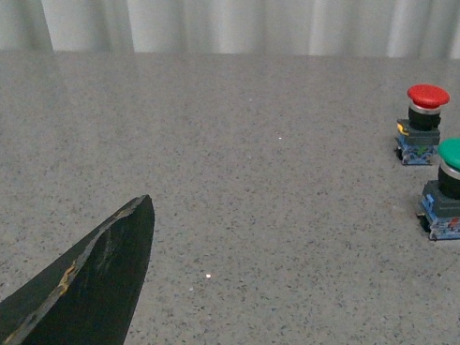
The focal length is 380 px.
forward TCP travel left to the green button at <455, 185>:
5 in
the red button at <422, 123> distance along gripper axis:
9 in
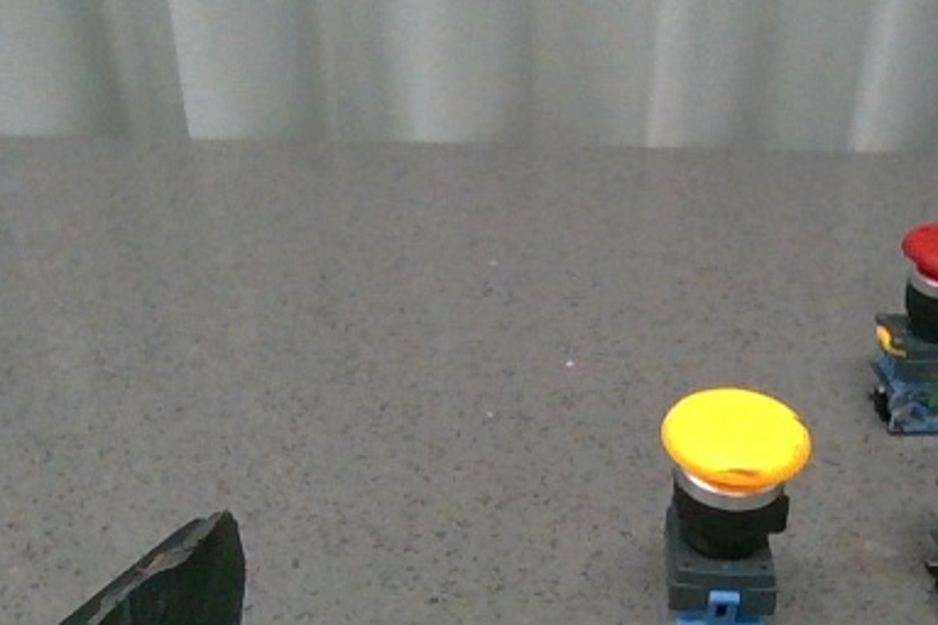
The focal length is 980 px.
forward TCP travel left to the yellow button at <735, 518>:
5 in
